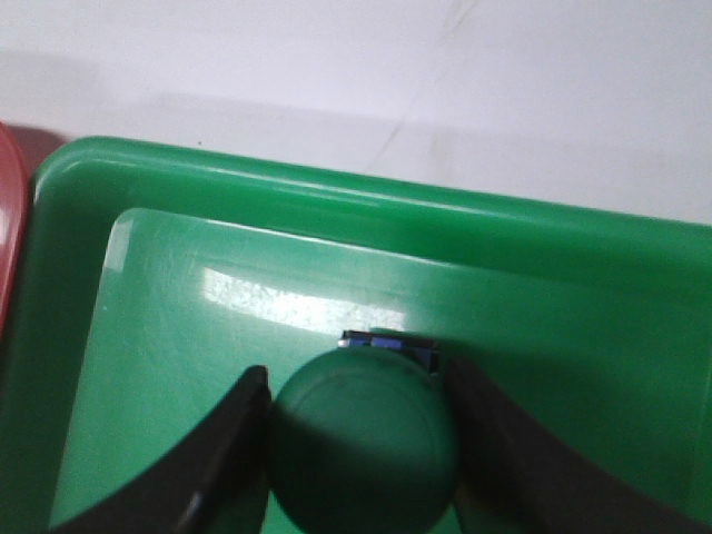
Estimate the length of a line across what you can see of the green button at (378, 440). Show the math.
Real size ≈ 3.3 cm
Endpoints: (270, 440), (455, 440)
Size in pixels = 455 − 270 = 185 px
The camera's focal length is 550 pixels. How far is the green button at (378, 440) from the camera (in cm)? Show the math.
Depth = focal length × real size / size in pixels = 550 × 3.3 / 185 = 9.8 cm
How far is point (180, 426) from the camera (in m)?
0.202
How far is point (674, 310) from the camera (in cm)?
17.4
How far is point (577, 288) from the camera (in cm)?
18.0
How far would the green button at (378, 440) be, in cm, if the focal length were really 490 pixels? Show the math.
Depth = focal length × real size / size in pixels = 490 × 3.3 / 185 = 8.7 cm
